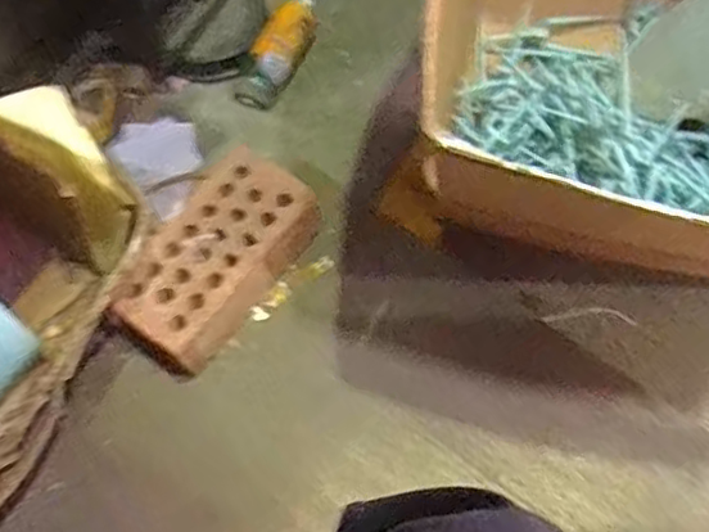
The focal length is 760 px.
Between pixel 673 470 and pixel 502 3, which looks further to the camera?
pixel 502 3

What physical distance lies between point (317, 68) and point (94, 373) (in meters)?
0.581

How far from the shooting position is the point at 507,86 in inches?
37.10

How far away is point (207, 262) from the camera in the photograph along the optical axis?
2.642ft

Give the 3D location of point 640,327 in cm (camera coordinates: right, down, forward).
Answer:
(36.5, 7.8, 96.5)

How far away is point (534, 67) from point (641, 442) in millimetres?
503

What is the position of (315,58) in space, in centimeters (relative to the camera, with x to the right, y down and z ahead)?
(-6.1, -32.2, 117.5)

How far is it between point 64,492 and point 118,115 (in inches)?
22.31

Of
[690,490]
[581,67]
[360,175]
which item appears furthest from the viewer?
[360,175]

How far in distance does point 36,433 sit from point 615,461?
0.574 metres

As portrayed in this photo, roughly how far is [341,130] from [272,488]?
0.559 meters

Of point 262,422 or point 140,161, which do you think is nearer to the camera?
point 262,422

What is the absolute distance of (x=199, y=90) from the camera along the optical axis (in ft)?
3.728

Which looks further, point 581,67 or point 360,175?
point 360,175

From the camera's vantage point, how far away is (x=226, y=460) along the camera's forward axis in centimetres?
81.6

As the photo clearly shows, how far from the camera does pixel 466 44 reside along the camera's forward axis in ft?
3.372

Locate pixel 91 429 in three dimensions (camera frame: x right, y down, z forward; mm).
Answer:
(-285, 178, 820)

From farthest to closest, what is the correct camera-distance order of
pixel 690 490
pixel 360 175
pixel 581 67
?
1. pixel 360 175
2. pixel 581 67
3. pixel 690 490

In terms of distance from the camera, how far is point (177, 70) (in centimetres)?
113.0

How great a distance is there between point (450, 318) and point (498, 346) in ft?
0.206

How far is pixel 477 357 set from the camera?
84.3 centimetres

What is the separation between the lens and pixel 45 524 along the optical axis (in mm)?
785

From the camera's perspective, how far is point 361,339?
2.773 feet
